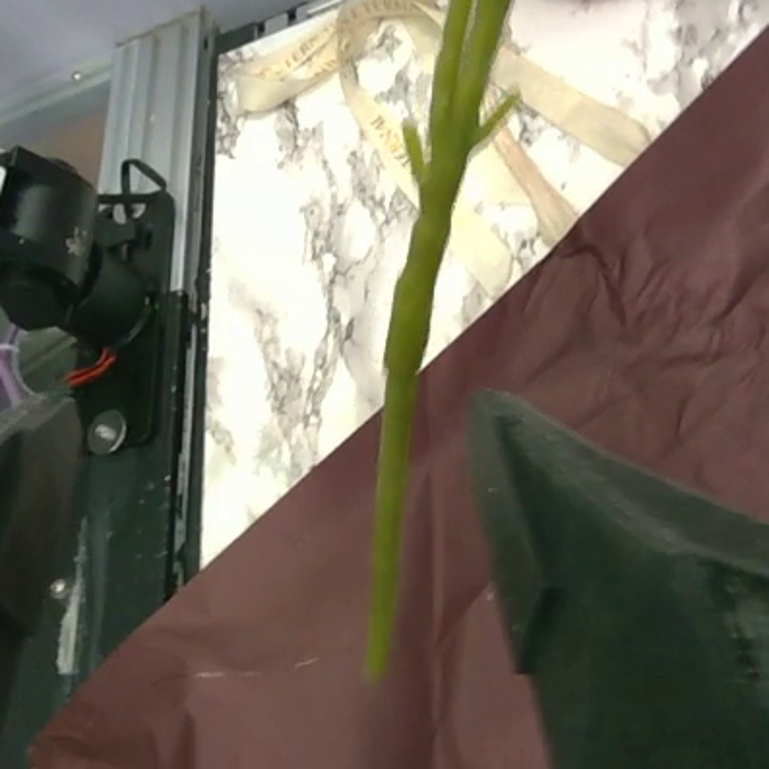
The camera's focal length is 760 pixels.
> how far do I still have to push forward to be even with the maroon sheet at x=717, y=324
Roughly is fine.
Looking down the gripper's axis, the fingertips are behind the maroon sheet by 15cm.
> Give the horizontal offset in the image from the fingertips to the maroon sheet. Roughly is fine.
To line the gripper up with the maroon sheet, it needs to move 21cm to the right.
